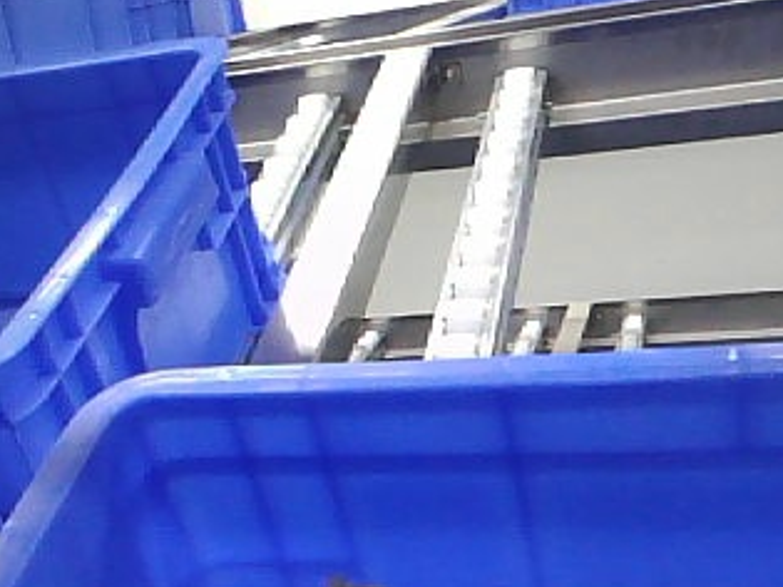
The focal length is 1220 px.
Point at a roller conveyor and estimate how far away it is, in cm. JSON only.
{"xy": [490, 207], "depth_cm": 81.8}
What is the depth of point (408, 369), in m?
0.395
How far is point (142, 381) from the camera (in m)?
0.425
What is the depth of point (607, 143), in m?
0.998
